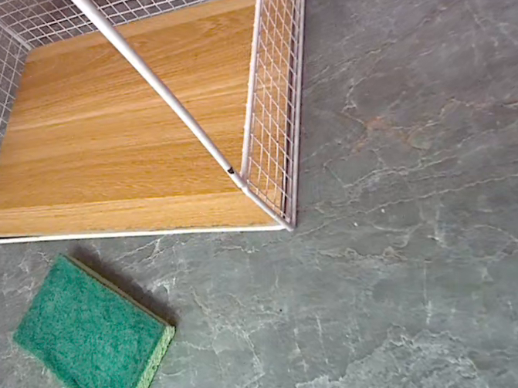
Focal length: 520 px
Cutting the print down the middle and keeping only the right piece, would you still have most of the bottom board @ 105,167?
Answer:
no
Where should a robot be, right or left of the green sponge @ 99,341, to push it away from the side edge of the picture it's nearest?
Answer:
left
